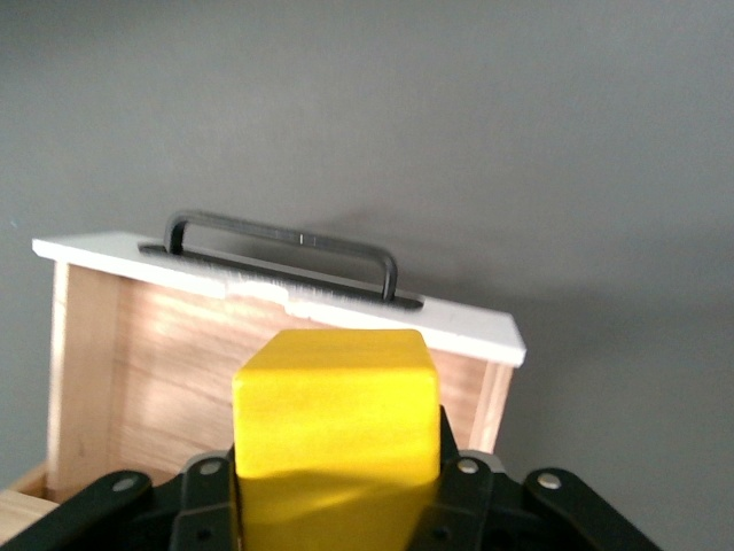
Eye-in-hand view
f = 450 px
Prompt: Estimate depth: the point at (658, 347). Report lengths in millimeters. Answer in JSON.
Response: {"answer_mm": 396}

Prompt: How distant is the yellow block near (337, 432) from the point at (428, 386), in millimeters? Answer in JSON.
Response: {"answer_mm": 23}

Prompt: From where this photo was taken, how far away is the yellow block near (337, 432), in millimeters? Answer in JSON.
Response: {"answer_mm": 102}

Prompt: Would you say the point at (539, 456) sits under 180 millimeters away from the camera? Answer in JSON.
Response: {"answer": false}

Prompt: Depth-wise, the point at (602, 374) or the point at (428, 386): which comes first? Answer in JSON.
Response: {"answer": "point at (428, 386)"}

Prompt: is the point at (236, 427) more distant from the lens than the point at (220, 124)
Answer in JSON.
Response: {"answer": false}

